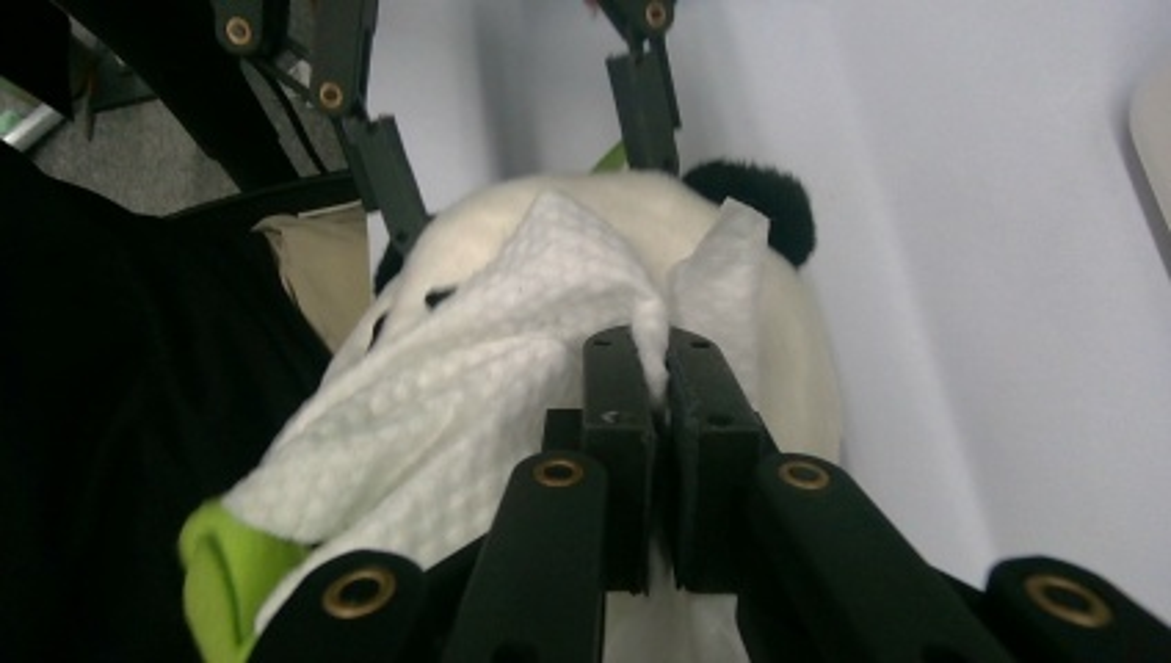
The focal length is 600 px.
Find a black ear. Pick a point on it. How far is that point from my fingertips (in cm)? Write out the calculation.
Where the fingertips would meet: at (632, 366), depth: about 11.2 cm
Black ear: at (749, 183), depth: about 23.6 cm
Ahead = object depth - fingertip depth = 23.6 - 11.2 = 12.4 cm
Right of the fingertips: about 5.6 cm
Down from the fingertips: about -6.5 cm
Straight-line distance = sqrt(ahead^2 + right^2 + down^2) = sqrt(12.4^2 + 5.6^2 + (-6.5)^2) = 15.1 cm
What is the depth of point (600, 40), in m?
0.272
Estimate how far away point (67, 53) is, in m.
1.056
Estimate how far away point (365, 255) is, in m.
0.368
